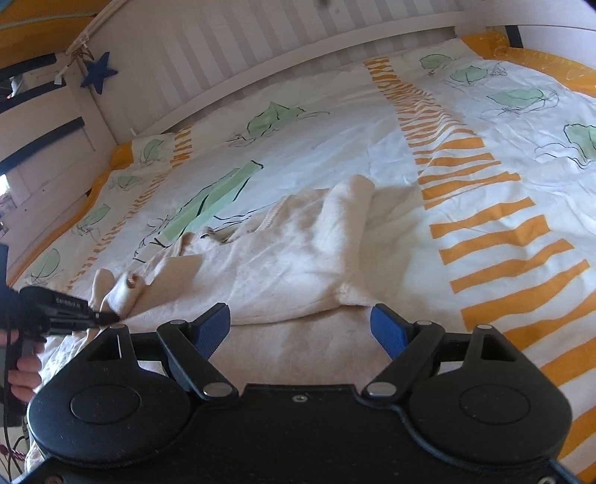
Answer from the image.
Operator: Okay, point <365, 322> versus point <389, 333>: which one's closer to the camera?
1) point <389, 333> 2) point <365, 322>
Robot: 1) point <389, 333>
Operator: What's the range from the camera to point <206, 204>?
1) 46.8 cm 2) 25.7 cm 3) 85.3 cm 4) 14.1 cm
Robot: 1) 46.8 cm
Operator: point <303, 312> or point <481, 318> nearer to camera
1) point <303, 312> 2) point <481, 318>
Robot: 2) point <481, 318>
